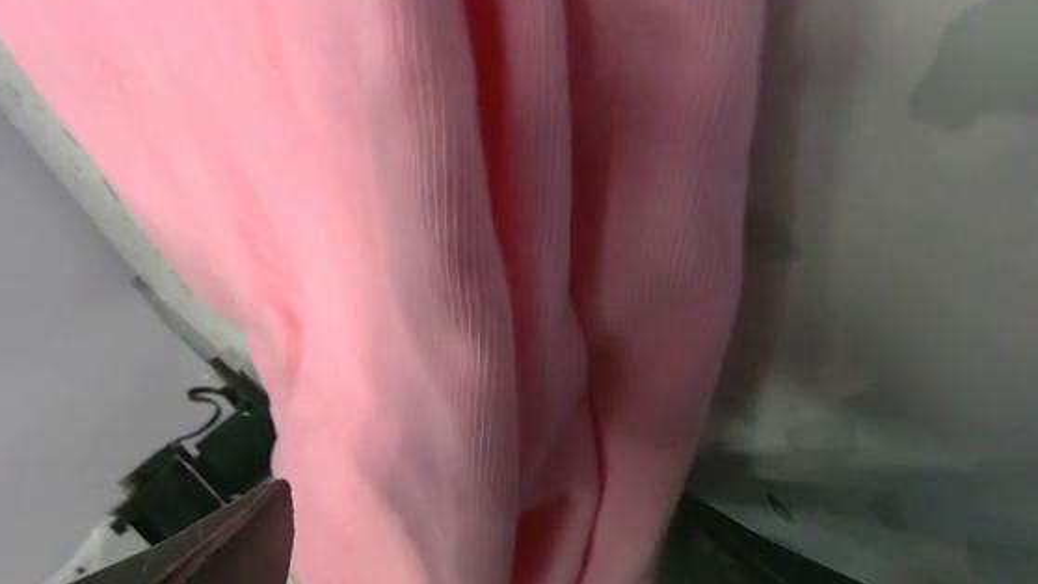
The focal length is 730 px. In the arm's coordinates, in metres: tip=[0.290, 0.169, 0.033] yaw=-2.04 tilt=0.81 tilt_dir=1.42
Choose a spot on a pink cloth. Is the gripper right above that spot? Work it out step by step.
Pink cloth: at (451, 170)
Where the gripper would land: (469, 491)
Gap right in the image ≈ -0.004 m
Gap up in the image ≈ 0.087 m
Image right, in the arm's axes = (cos(yaw), sin(yaw)) = (cos(-2.04), sin(-2.04)) = (-0.452, -0.892)
Image up, in the arm's axes = (-sin(yaw), cos(yaw)) = (0.892, -0.452)
Move = gap right · image right + gap up · image up = -0.004 · (-0.452, -0.892) + 0.087 · (0.892, -0.452) = (0.079, -0.036) m
New position = tip + move = (0.290, 0.169) + (0.079, -0.036) = (0.369, 0.133) m
Distance to move = √(0.079² + (-0.036)²) = 0.087 m
Lined up (within 0.02 m)? 0.087 ≥ 0.02, so no
